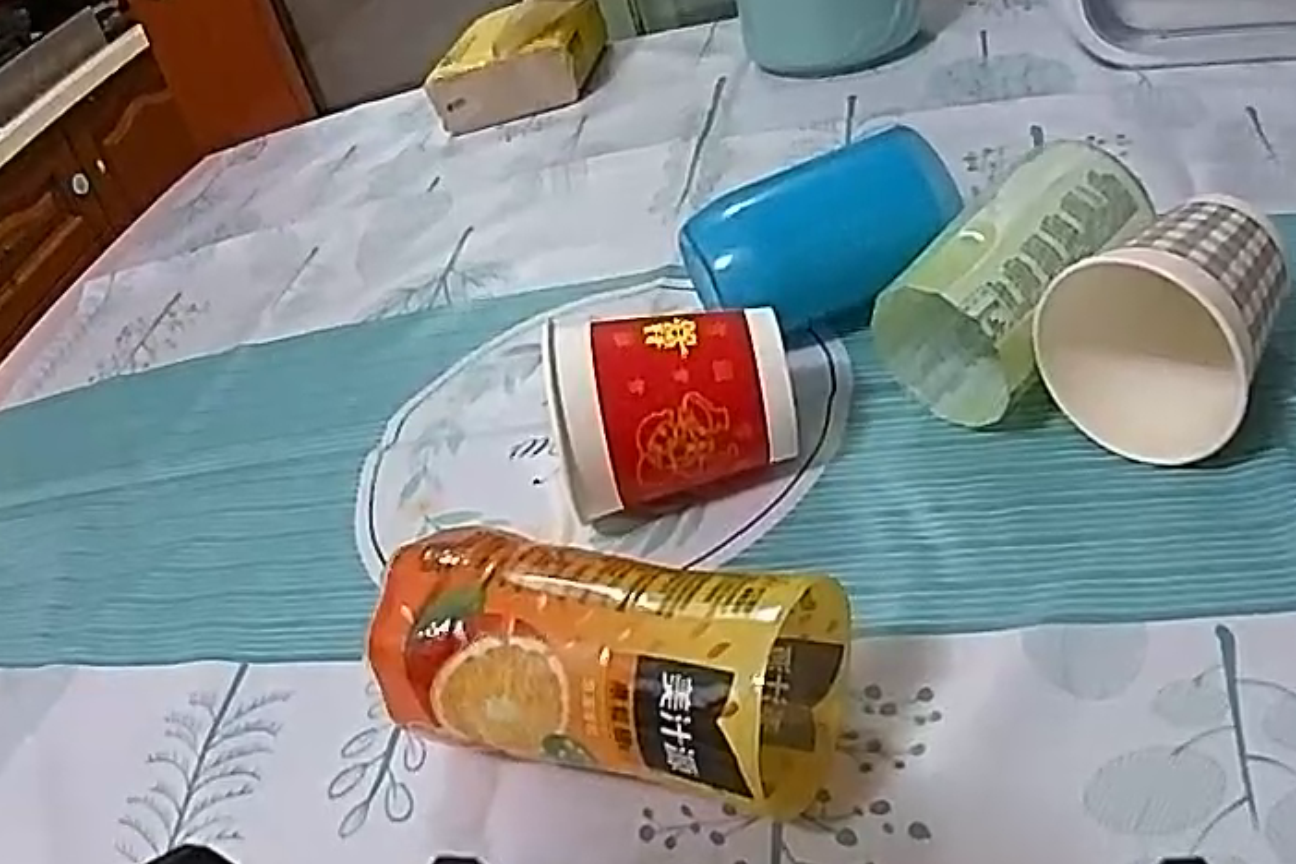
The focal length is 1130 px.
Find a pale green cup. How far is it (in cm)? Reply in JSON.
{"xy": [1003, 277], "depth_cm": 35.2}
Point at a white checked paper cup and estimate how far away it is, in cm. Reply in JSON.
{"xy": [1164, 353], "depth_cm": 33.9}
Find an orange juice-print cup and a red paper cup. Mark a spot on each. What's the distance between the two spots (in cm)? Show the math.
Orange juice-print cup: pixel (613, 684), depth ≈ 26.8 cm
Red paper cup: pixel (684, 408), depth ≈ 35.1 cm
Gap in the image plane ≈ 7.9 cm
Depth gap = 35.1 - 26.8 = 8.3 cm
Total distance = √(gap in the image plane² + depth gap²) = √(7.9² + 8.3²) = 11.5 cm
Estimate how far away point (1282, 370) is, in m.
0.38
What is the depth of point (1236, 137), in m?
0.50
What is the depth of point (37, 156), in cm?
134.8
